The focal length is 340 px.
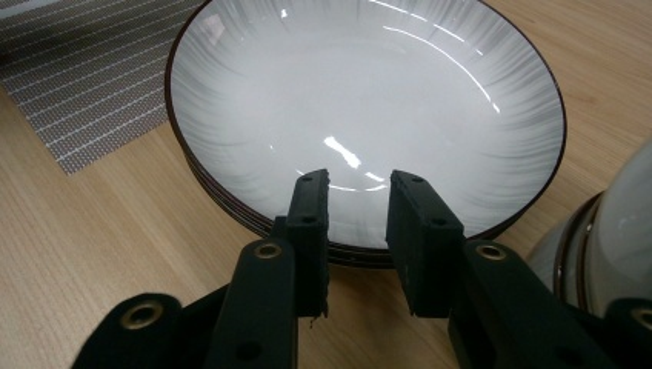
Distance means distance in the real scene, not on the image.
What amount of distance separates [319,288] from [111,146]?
15.7cm

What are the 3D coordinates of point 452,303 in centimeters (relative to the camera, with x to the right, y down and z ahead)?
(2.9, 2.8, 7.6)

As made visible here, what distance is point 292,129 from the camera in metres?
0.184

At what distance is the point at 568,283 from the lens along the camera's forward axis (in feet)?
0.284

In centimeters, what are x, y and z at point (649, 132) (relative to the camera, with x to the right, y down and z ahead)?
(21.3, -3.3, 21.8)

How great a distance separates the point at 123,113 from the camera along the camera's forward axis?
191mm

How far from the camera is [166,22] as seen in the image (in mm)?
239

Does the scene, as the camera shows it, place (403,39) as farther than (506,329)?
Yes

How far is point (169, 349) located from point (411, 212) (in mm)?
58

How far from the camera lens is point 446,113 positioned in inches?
7.64

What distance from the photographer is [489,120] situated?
0.185 metres

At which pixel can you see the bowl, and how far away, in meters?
(614, 231), 0.081 meters

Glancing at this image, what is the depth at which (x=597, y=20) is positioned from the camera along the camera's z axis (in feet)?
0.954

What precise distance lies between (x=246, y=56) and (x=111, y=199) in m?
0.103

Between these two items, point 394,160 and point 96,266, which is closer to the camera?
point 96,266

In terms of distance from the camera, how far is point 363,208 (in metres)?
0.165

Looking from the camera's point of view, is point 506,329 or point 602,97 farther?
point 602,97

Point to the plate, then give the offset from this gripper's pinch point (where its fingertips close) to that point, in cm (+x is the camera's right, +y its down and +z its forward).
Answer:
(362, 99), offset (1.3, -5.6, 8.5)

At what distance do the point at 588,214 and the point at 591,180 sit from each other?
4.92 inches
